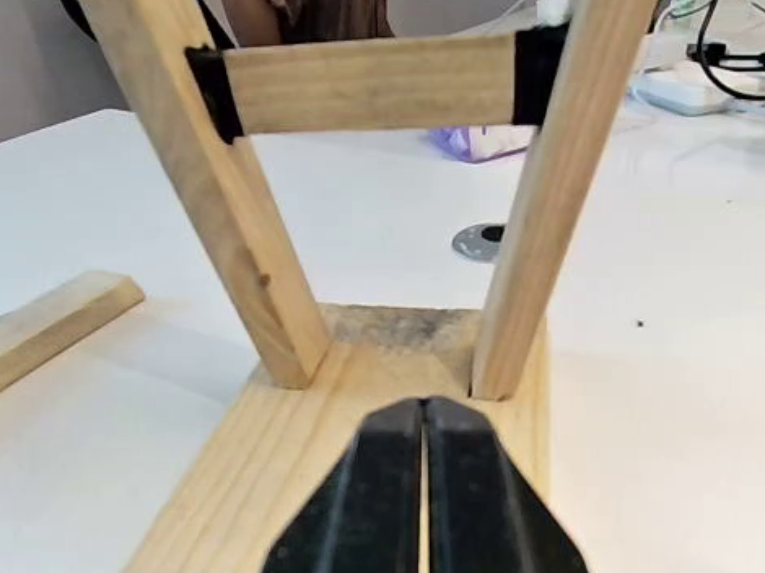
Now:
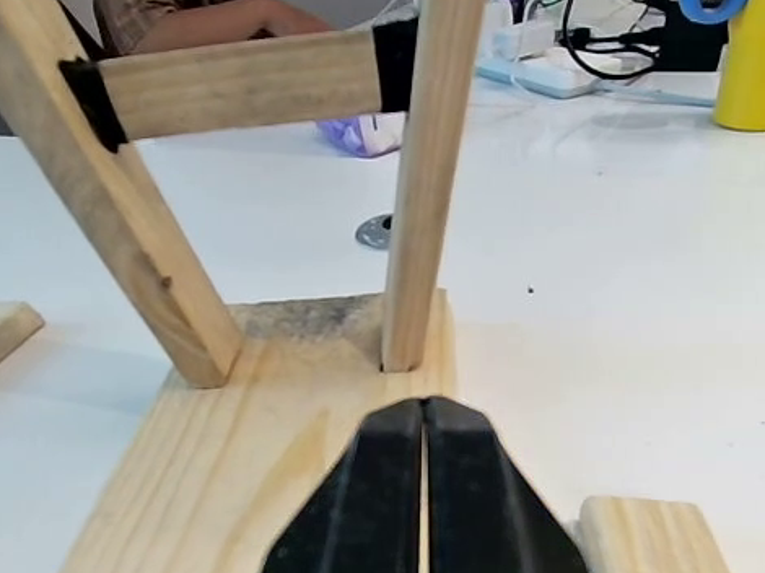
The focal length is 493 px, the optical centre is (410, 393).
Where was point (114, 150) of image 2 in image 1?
[230, 142]
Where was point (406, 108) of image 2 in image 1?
[539, 121]
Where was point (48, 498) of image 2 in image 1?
[125, 476]
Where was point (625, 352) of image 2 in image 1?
[744, 410]
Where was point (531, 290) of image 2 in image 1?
[641, 323]
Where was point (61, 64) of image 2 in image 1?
[187, 51]
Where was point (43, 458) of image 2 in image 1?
[126, 434]
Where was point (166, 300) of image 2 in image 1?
[262, 297]
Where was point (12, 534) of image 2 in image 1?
[87, 507]
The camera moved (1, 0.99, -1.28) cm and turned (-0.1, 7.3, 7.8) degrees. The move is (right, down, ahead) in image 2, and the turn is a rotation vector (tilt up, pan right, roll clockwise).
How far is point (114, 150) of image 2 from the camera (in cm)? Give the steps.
Match in image 1: (230, 142)
Lens distortion: small
With the camera's turn undone = (230, 142) rotated by (0.1, -7.3, -7.8) degrees = (119, 158)
Disparity in y = 158 - 150 = 8 px, too small to triangulate
Depth ≈ 17.6 cm
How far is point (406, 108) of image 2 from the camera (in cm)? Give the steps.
Match in image 1: (539, 121)
Lens distortion: small
With the camera's turn undone = (539, 121) rotated by (0.1, -7.3, -7.8) degrees = (437, 115)
Disparity in x = 437 - 406 = 31 px
Pixels from centre = 437 - 410 = 27 px
Depth = (focal length · move right - pixels from centre · move ahead) / disparity = (493 · 1 - 27 · (-1.28)) / 31 = (493 - (-34.56)) / 31 = 527.56 / 31 = 17.0 cm
